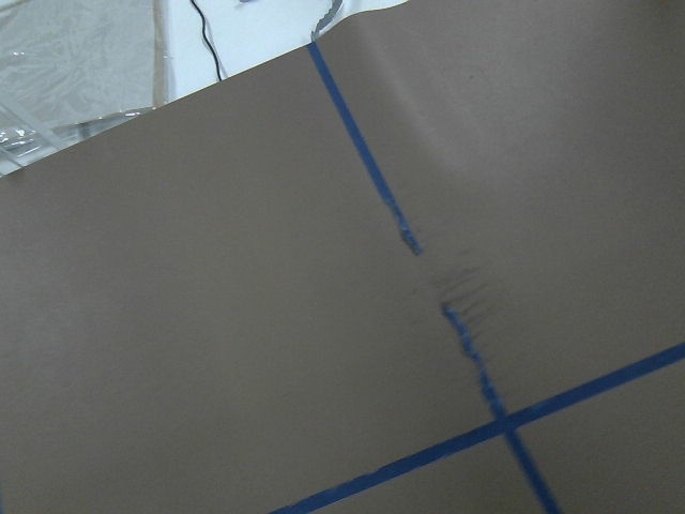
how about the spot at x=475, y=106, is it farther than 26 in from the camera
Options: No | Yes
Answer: No
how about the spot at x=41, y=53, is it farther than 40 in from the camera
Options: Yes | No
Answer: No
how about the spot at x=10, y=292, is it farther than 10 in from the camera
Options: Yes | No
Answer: Yes
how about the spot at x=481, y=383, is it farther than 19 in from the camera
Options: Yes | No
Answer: No
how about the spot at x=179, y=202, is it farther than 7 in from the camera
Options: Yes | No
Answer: Yes
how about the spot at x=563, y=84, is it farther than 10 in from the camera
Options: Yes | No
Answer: Yes
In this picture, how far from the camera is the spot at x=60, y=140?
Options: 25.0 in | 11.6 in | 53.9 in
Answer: 25.0 in
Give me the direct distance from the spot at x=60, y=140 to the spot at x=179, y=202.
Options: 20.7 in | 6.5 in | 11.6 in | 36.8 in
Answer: 11.6 in
